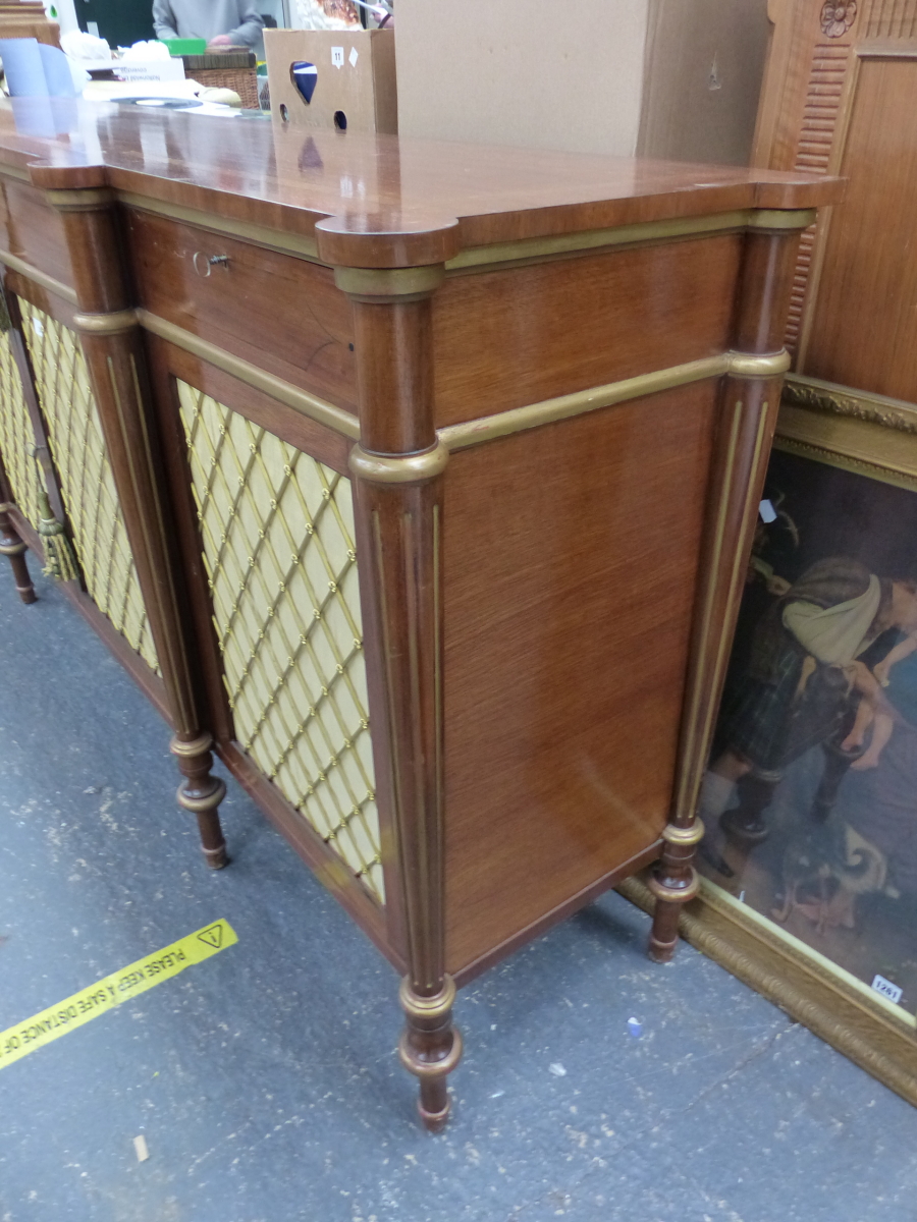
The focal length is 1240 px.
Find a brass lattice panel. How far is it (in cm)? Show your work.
Position in the image: (288, 619)
Edges: (226, 407), (380, 898)
Size in the image = √((380 − 226)² + (898 − 407)²) = 515 px
True size ≈ 58.4 cm
Distance = focal length × true size / size in the image = 1240 × 58.4 / 515 = 140.6 cm
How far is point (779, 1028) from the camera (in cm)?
161.5
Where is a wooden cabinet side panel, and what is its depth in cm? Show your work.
Position in the image: (567, 652)
Edges: (497, 945), (619, 407)
Size in the image = √((619 − 497)² + (945 − 407)²) = 552 px
True size ≈ 58.6 cm
Distance = focal length × true size / size in the image = 1240 × 58.6 / 552 = 131.6 cm
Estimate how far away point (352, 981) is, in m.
1.690
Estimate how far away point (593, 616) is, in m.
1.317
